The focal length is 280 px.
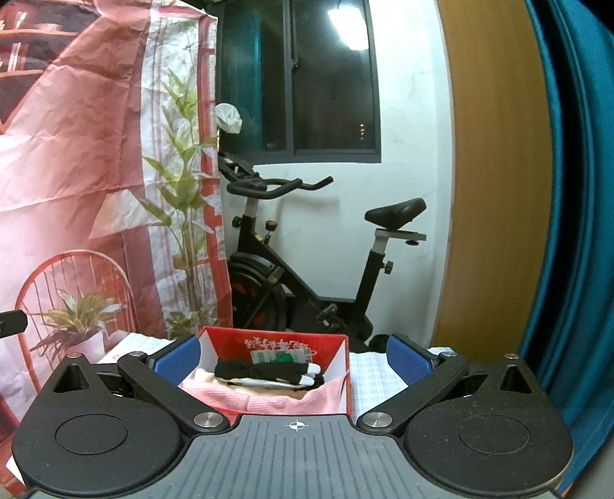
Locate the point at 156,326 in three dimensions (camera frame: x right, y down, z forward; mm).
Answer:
(-483, 204, 915)

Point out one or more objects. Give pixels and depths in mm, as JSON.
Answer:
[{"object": "pink cloth", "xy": [268, 399], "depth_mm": 439}, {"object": "black exercise bike", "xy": [284, 271], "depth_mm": 1288}, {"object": "red cardboard box", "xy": [276, 341], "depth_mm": 583}, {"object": "wooden panel", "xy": [495, 172], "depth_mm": 571}]

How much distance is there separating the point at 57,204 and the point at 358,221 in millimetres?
1247

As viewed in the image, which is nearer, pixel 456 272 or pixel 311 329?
pixel 456 272

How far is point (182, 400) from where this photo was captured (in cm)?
6.2

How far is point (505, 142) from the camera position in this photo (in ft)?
1.743

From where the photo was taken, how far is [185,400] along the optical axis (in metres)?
0.063

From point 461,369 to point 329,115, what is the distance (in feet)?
5.147

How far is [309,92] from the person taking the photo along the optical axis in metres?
1.379

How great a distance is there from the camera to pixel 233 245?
1368 mm

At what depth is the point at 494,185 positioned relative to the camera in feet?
1.914

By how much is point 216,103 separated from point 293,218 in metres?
0.908

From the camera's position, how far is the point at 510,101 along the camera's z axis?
0.484 m

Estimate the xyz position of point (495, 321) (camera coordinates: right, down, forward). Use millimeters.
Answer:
(591, 155, 679)

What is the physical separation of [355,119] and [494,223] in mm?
1004

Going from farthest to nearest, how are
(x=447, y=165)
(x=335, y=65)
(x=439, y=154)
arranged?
1. (x=335, y=65)
2. (x=439, y=154)
3. (x=447, y=165)

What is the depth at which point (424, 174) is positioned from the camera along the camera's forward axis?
3.895ft

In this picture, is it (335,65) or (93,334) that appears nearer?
(93,334)
